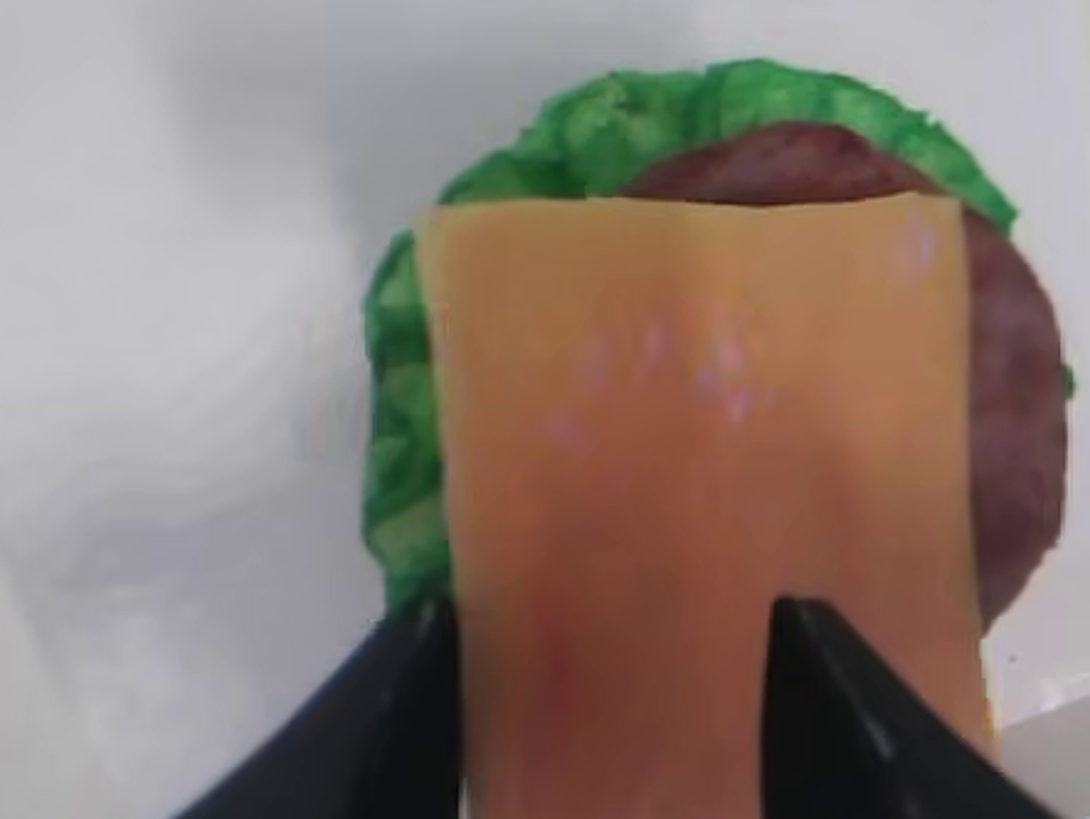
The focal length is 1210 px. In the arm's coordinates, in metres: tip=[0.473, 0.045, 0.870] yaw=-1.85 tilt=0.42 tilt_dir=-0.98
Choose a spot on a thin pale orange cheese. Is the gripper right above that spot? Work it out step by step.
Thin pale orange cheese: at (701, 403)
Spot straight below the gripper: (613, 640)
Error right in the image ≈ 0.012 m
Error up in the image ≈ 0.023 m
Image right, in the arm's axes = (cos(yaw), sin(yaw)) = (cos(-1.85), sin(-1.85)) = (-0.276, -0.961)
Image up, in the arm's axes = (-sin(yaw), cos(yaw)) = (0.961, -0.276)
Move = error right * image right + error up * image up = 0.012 * (-0.276, -0.961) + 0.023 * (0.961, -0.276) = (0.019, -0.018) m
Target = tip + move = (0.473, 0.045) + (0.019, -0.018) = (0.492, 0.027) m
Length of the move = sqrt(0.019^2 + (-0.018)^2) = 0.026 m
Lined up (within 0.02 m)? 0.026 >= 0.02, so no
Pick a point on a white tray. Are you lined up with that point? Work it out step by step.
White tray: at (149, 77)
Spot straight below the gripper: (613, 640)
Error right in the image ≈ -0.047 m
Error up in the image ≈ 0.068 m
Image right, in the arm's axes = (cos(yaw), sin(yaw)) = (cos(-1.85), sin(-1.85)) = (-0.276, -0.961)
Image up, in the arm's axes = (-sin(yaw), cos(yaw)) = (0.961, -0.276)
Move = error right * image right + error up * image up = -0.047 * (-0.276, -0.961) + 0.068 * (0.961, -0.276) = (0.078, 0.026) m
Target = tip + move = (0.473, 0.045) + (0.078, 0.026) = (0.551, 0.071) m
Length of the move = sqrt(0.078^2 + 0.026^2) = 0.082 m
Lined up (within 0.02 m)? 0.082 >= 0.02, so no
